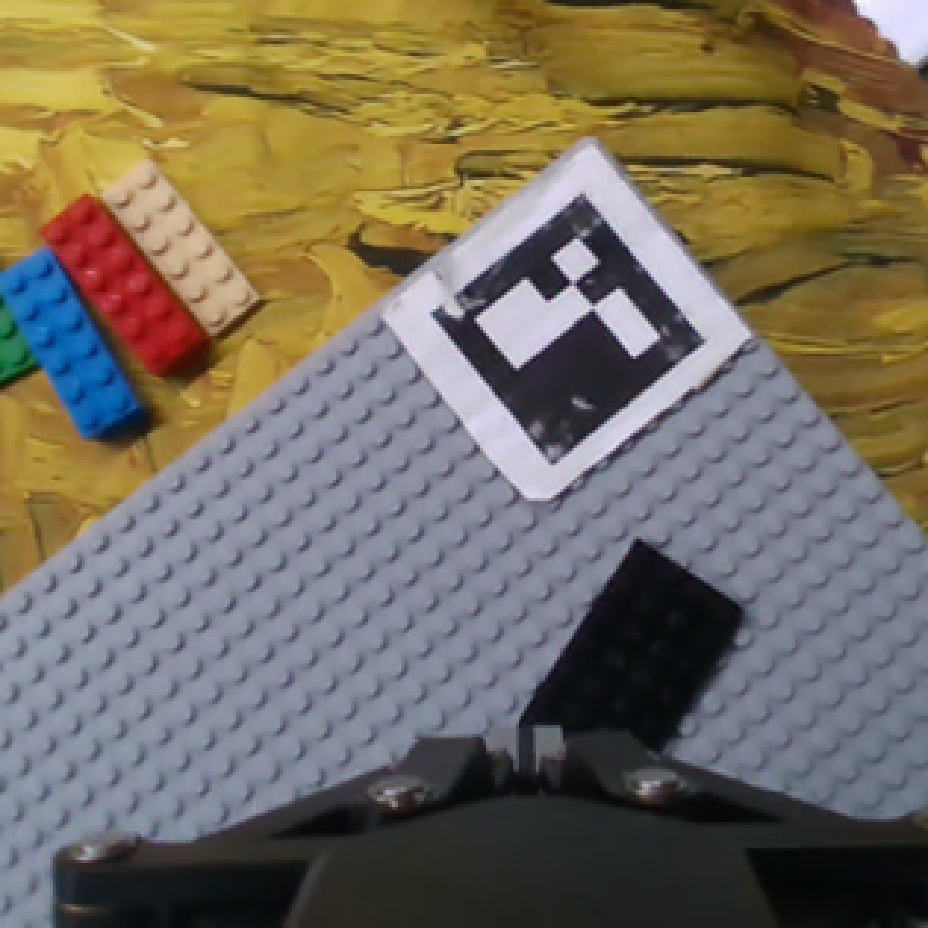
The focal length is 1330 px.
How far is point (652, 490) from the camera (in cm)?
33.3
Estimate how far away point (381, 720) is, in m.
0.328
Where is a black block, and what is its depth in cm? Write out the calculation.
Position in the image: (628, 649)
Edge pixels: (578, 630), (694, 705)
Apparent size = √((694 - 578)² + (705 - 630)²) = 138 px
Physical size ≈ 3.3 cm
Distance = focal length · physical size / apparent size = 1330 · 3.3 / 138 = 31.8 cm
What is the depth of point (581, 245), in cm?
33.8
